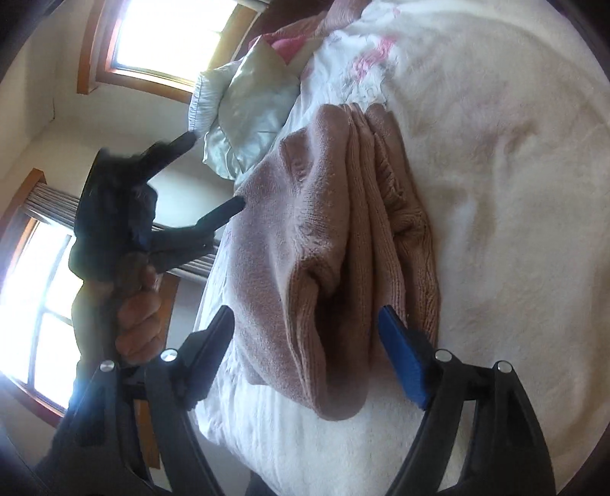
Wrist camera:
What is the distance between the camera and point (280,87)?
28.1 inches.
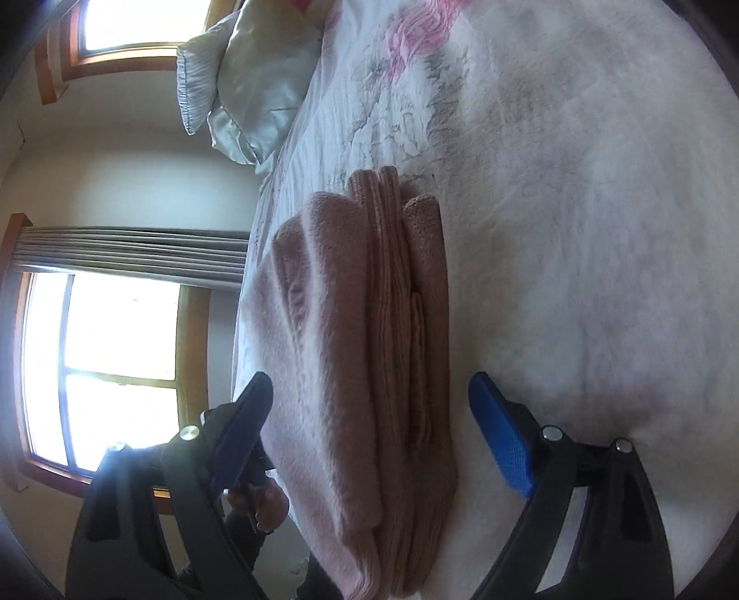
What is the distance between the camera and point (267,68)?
19.7 inches.
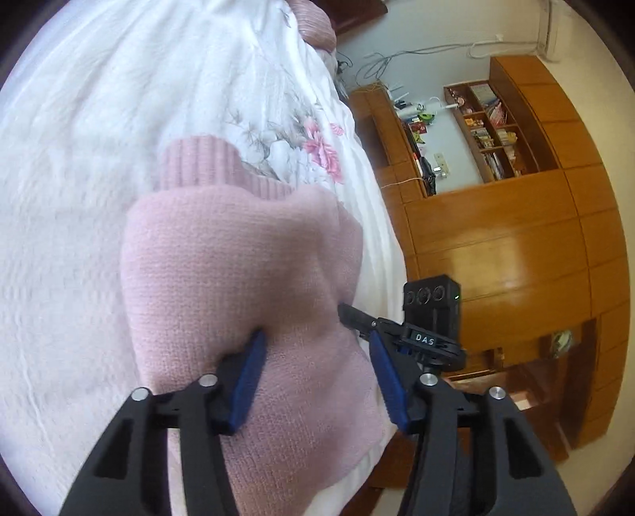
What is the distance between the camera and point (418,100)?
75.1 inches.
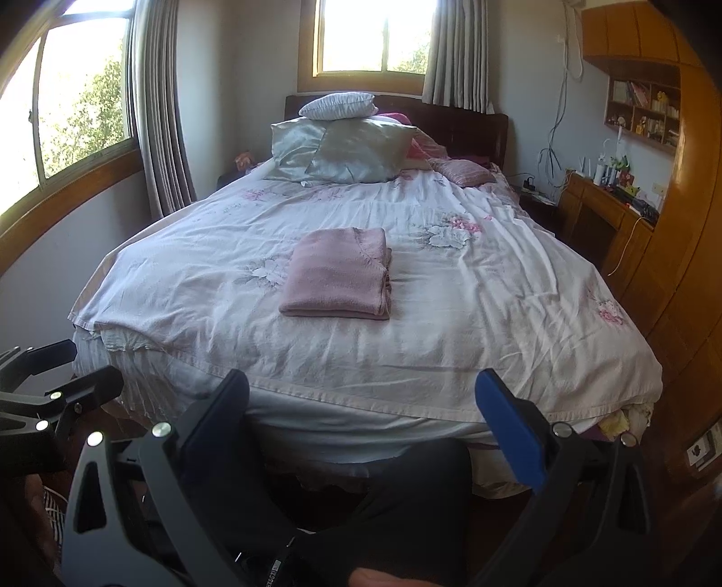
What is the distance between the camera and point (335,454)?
18.6 inches.
